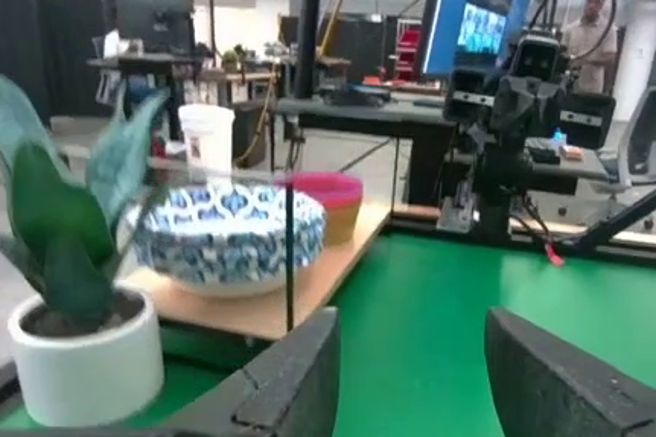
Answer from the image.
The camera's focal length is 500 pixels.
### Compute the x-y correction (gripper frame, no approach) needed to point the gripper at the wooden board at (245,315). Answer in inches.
The gripper should go 4.6 in to the left and 5.9 in down.

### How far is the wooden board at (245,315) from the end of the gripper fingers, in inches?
I estimate 13.4 in.

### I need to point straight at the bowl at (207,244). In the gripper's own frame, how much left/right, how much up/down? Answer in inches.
The sideways and vertical offset from the gripper's axis to the bowl at (207,244) is 5.5 in to the left and 3.2 in down.

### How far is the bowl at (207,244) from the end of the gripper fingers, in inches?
I estimate 12.5 in.

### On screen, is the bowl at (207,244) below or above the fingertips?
The bowl at (207,244) appears above the fingertips in the image.

